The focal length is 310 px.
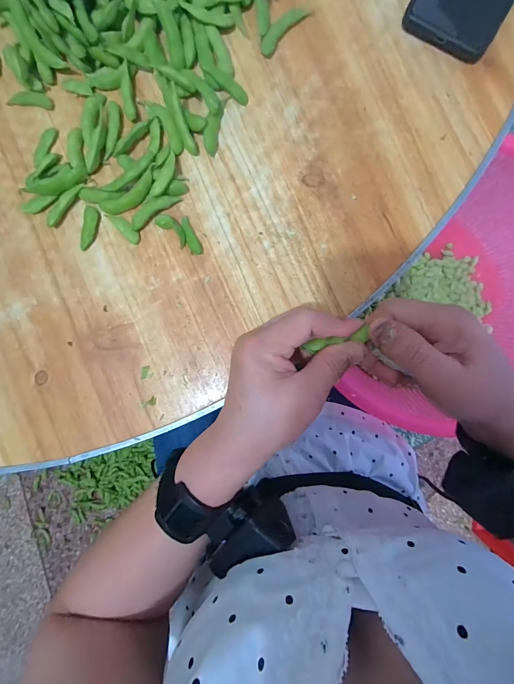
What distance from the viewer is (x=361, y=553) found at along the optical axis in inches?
7.30

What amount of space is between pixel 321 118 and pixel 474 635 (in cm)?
35.8

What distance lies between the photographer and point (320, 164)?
0.896 ft

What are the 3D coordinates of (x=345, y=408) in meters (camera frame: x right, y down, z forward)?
(0.125, 0.090, 0.439)

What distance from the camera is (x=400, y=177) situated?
268mm

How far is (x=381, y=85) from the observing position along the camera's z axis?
0.270m

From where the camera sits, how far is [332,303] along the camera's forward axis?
0.892 ft

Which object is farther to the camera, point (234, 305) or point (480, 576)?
point (234, 305)

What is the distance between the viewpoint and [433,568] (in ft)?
0.558

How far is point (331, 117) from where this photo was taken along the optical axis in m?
0.273

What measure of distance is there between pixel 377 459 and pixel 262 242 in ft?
0.954

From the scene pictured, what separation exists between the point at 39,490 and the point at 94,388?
97.6cm

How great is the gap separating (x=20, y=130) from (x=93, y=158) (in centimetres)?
8.2

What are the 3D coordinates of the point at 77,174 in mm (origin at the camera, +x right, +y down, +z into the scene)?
(-159, -150, 277)

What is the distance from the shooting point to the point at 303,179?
0.900 feet

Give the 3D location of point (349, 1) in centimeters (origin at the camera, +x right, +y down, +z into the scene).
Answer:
(8.3, -30.6, 27.2)

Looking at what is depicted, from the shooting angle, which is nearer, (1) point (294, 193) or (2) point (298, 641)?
(2) point (298, 641)

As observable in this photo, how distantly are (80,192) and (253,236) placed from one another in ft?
0.521

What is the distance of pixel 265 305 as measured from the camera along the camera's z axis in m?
0.277

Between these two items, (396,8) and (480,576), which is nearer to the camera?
(480,576)

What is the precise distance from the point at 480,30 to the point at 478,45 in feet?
0.039
